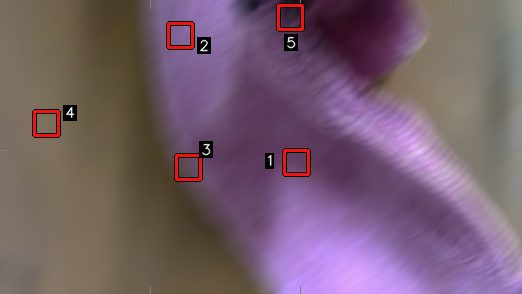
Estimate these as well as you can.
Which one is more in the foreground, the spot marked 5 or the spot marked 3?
the spot marked 5
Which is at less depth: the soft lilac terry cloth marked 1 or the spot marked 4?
the soft lilac terry cloth marked 1
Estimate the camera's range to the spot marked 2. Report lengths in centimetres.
21.0 cm
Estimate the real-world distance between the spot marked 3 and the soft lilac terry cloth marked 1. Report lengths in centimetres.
6.4 cm
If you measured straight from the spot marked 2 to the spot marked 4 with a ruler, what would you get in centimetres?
15.3 cm
